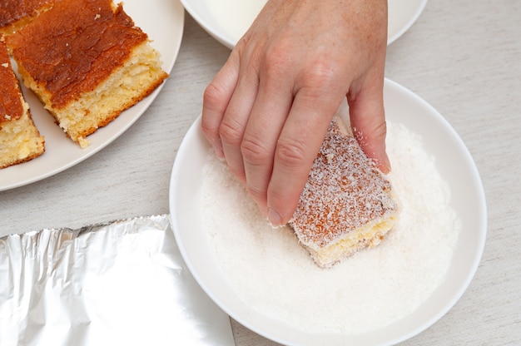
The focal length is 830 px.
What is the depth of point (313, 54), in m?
0.482
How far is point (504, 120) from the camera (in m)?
0.615
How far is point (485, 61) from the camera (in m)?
0.641
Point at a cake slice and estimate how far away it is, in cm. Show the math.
Location: (342, 200)
Opposite edges: (334, 264), (340, 121)
Apparent size = sqrt((340 - 334)^2 + (264 - 121)^2) = 143 px
Actual size: about 9.0 cm
Depth = focal length * actual size / apparent size = 830 * 9.0 / 143 = 52.2 cm
